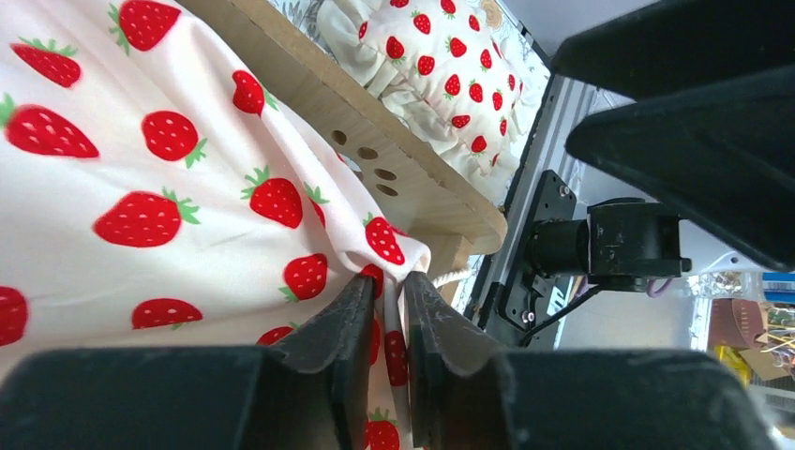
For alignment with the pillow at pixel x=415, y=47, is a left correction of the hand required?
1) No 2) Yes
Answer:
1
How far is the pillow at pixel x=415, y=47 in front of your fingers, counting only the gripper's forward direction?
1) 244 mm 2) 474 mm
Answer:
1
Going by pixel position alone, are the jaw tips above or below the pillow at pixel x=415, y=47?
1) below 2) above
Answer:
1
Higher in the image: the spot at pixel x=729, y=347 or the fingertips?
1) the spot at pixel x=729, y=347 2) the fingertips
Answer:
2
